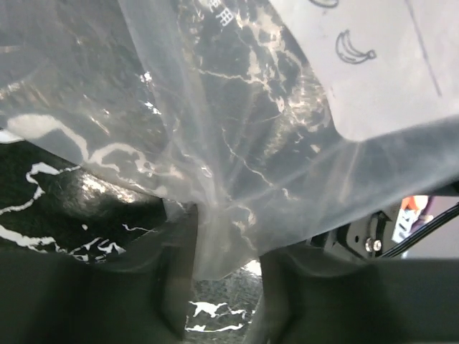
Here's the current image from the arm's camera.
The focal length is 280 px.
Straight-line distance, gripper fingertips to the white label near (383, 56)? Approx. 22.4 cm.
